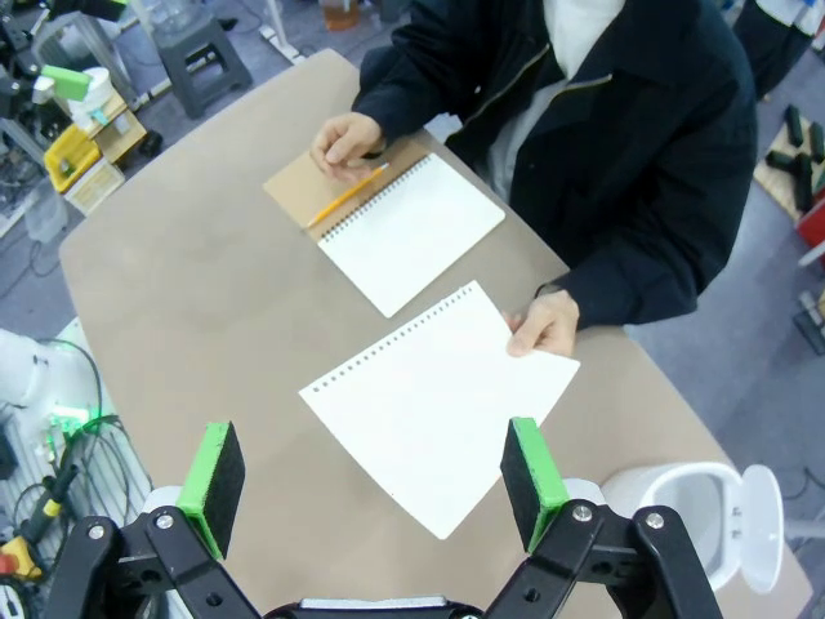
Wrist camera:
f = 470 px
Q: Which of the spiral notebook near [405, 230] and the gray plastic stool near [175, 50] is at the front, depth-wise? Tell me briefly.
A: The spiral notebook.
